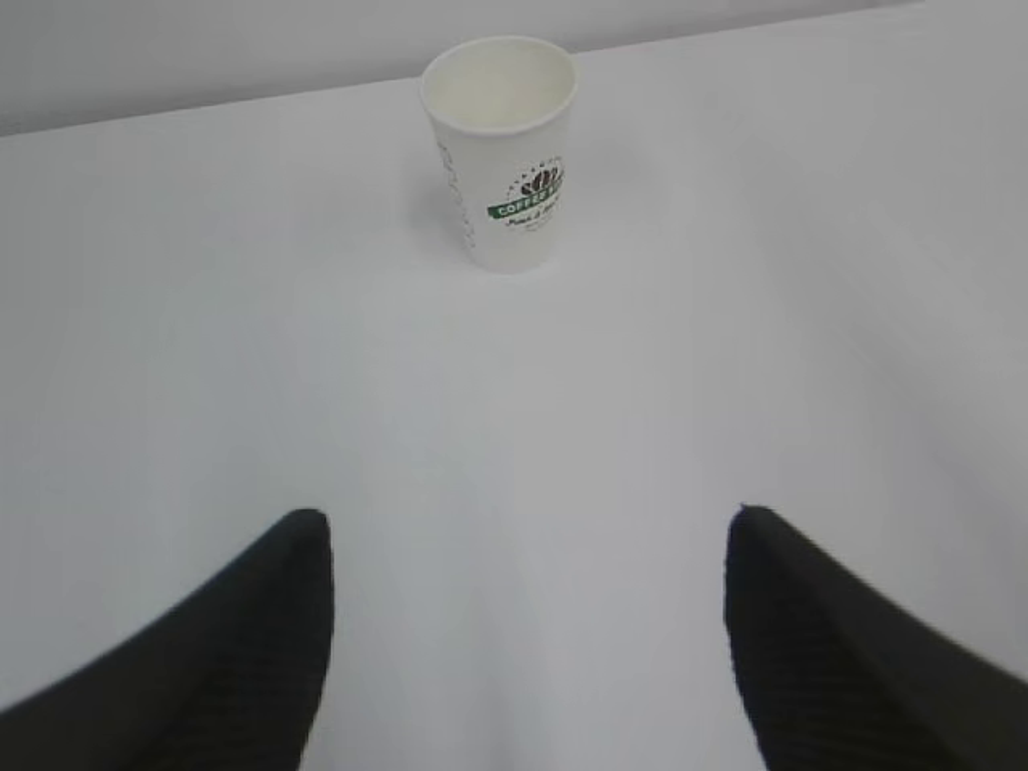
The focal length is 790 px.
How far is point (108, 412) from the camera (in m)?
0.446
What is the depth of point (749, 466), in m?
0.404
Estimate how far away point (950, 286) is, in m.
0.472
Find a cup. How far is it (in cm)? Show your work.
Position in the image: (498, 95)
Edges: (498, 37), (498, 272)
Apparent span = 272 - 37 = 235 px
Actual span ≈ 13.6 cm
Distance = focal length · actual span / apparent span = 790 · 13.6 / 235 = 45.7 cm
